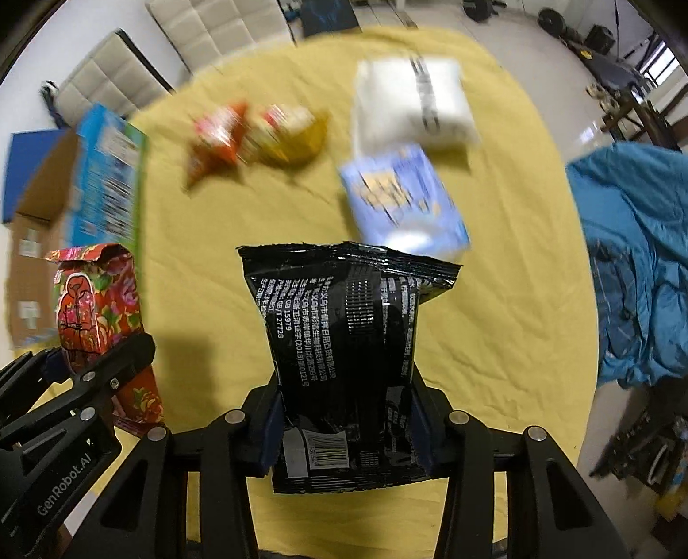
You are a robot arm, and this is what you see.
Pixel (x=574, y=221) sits 6.8 inches from the camera.
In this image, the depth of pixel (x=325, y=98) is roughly 8.3 inches.
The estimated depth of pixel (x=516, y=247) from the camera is 7.0 inches.
